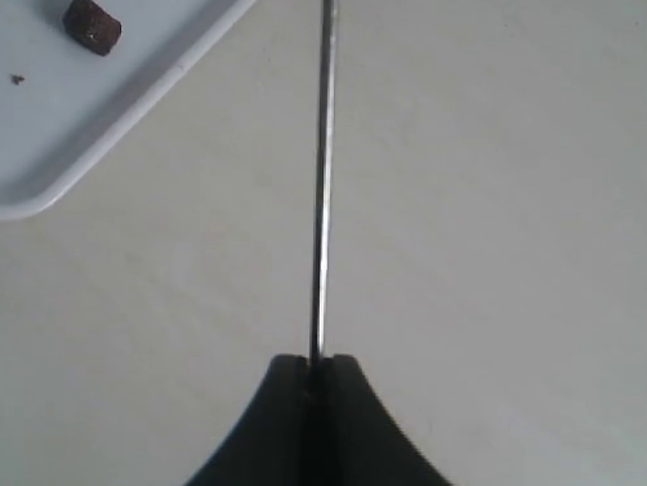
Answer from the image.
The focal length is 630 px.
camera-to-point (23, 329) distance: 0.272m
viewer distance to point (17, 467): 0.260m
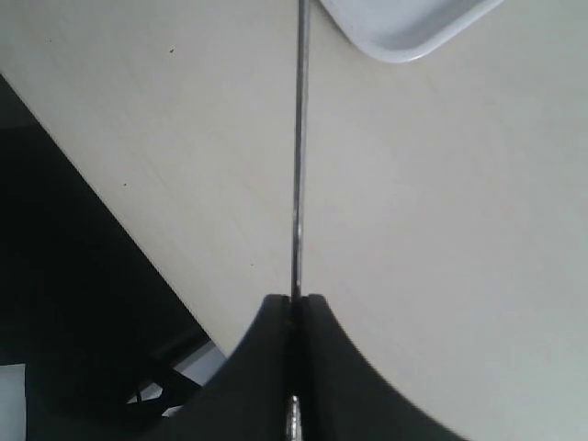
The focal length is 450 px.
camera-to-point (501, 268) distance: 0.251m
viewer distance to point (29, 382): 0.342m
